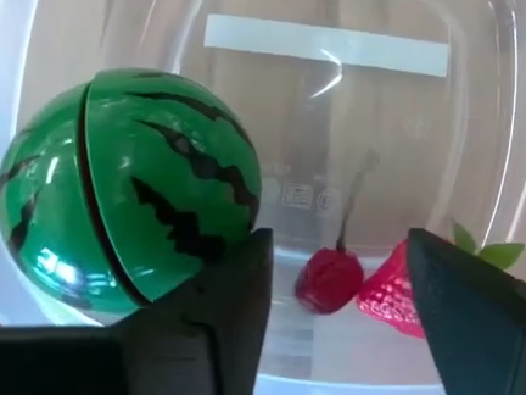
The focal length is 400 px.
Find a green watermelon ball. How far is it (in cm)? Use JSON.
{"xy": [128, 189], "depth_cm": 7.9}
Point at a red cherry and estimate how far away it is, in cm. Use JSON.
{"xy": [328, 277], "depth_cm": 12.5}
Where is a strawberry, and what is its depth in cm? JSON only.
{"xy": [389, 301], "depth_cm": 12.1}
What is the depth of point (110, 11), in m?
0.143
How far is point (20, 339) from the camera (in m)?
0.035
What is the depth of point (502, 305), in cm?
6.5
